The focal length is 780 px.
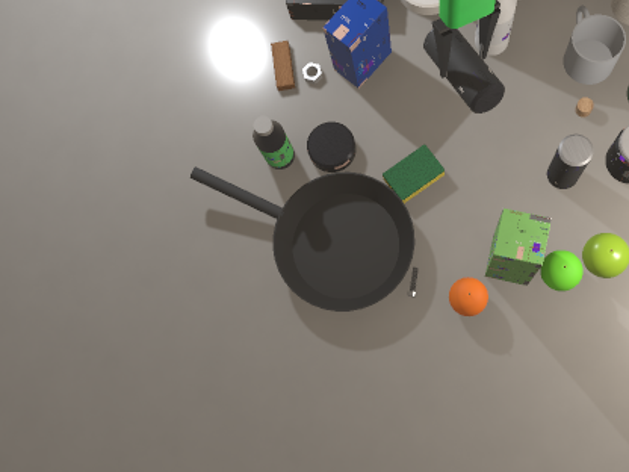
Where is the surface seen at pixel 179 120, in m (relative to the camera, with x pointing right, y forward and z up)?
(-0.248, 1.455, 0.214)

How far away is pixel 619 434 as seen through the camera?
1.23m

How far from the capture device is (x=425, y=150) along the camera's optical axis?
52.95 inches

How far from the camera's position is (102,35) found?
59.76 inches

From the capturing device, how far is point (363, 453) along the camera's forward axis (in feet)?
4.18

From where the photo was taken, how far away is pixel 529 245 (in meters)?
1.13

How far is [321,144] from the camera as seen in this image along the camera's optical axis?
1368 millimetres

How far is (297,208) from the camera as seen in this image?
4.461 ft

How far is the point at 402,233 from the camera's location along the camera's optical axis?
1329mm

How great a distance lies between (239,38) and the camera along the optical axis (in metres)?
1.48
